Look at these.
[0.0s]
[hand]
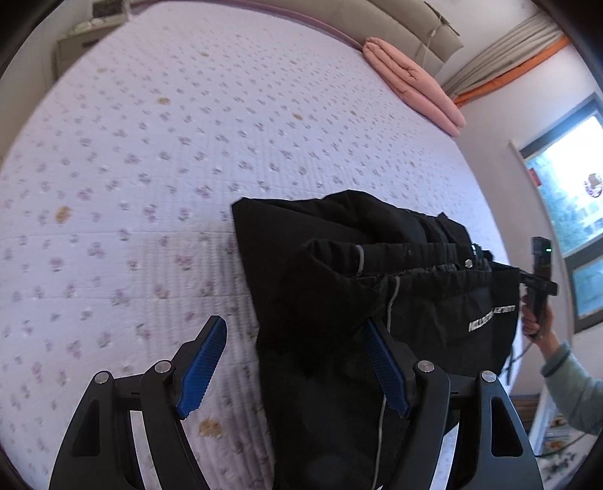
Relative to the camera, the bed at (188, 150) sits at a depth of 0.25m.
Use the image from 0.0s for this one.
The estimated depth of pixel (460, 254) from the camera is 0.24m.
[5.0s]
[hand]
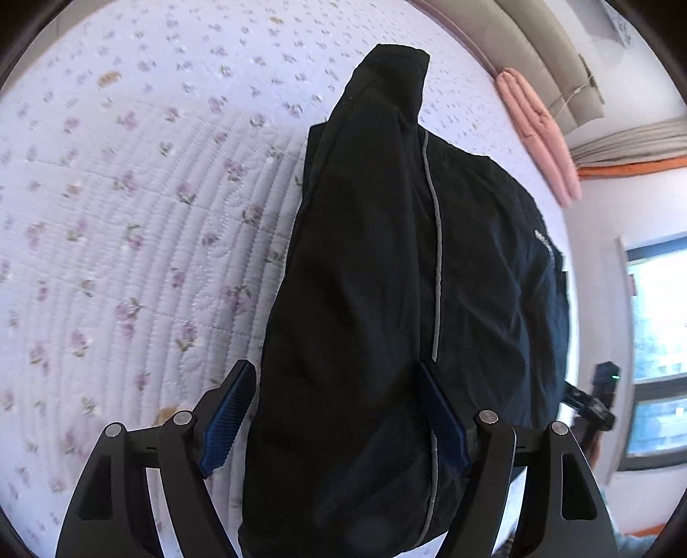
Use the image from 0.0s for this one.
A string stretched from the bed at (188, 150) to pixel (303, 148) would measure 0.18m.
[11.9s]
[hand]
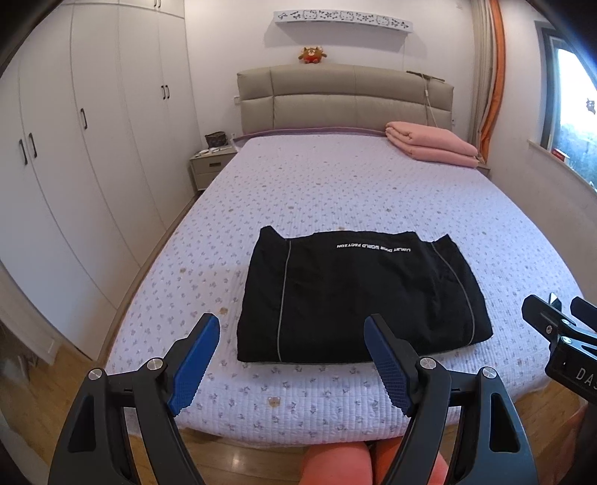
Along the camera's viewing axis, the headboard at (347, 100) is 1.65m out.
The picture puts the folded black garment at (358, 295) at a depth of 0.46m.
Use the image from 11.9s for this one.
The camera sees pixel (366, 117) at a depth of 1.71m.
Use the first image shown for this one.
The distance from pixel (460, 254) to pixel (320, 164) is 0.25m.
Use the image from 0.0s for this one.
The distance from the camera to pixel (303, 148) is 0.35m.
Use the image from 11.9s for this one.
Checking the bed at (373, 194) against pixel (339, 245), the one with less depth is pixel (339, 245).
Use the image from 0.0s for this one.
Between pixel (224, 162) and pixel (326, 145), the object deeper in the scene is pixel (326, 145).
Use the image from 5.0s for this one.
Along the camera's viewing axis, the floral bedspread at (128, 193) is 0.10m out.
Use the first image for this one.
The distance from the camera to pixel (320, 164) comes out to 0.36m.
